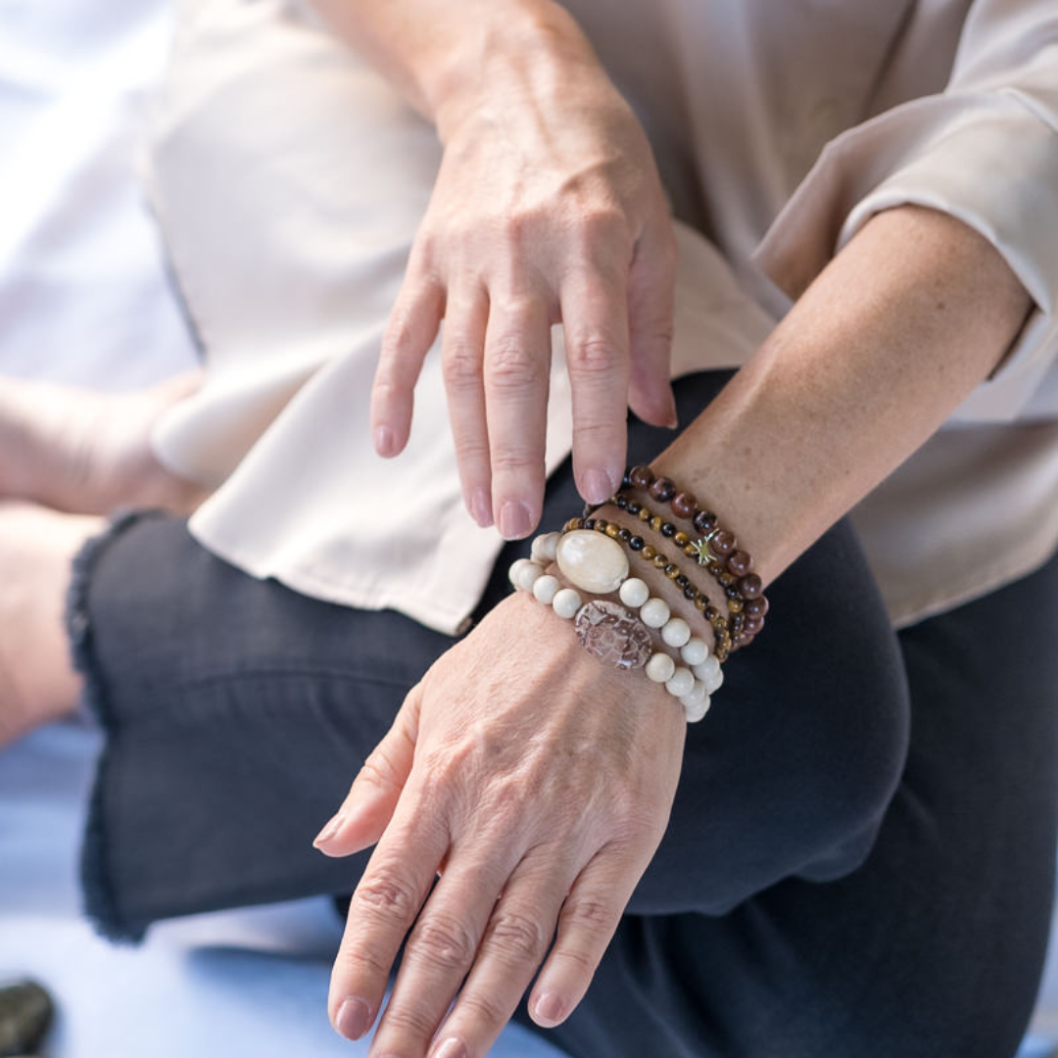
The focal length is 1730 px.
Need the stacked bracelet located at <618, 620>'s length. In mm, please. 69 millimeters
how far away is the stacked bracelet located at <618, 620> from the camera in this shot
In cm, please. 51.5 centimeters
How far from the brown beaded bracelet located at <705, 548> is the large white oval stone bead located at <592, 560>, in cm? 3.8 centimeters
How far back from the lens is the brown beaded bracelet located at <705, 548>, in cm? 53.0 centimeters
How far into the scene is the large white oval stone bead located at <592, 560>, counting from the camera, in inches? 20.3 inches
